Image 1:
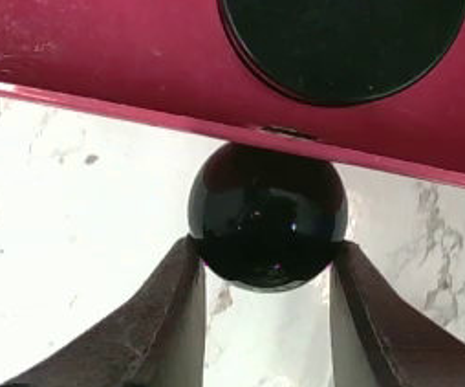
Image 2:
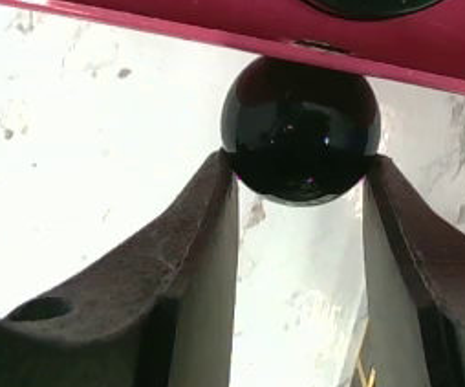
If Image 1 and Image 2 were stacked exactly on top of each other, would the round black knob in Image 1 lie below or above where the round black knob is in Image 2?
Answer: Below
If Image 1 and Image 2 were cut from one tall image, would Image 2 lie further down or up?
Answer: Down
